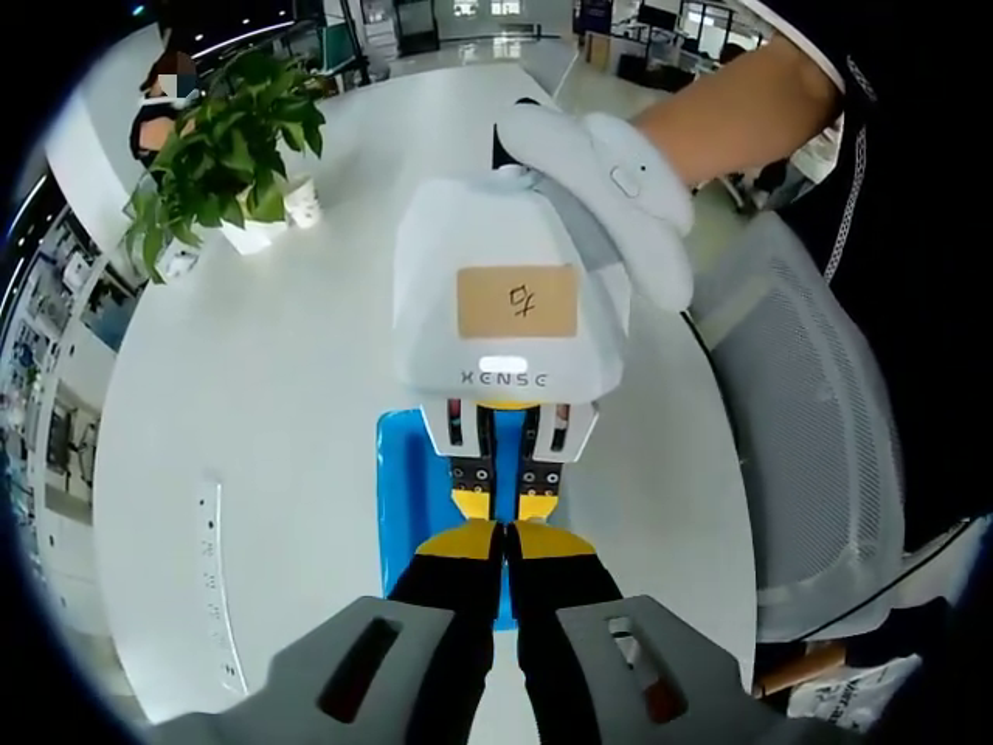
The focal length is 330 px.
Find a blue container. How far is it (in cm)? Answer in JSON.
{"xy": [419, 508], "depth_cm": 25.6}
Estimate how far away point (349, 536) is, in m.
0.246
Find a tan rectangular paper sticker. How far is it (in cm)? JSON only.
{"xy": [505, 301], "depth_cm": 6.6}
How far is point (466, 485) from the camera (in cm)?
16.5
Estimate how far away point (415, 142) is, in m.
0.554
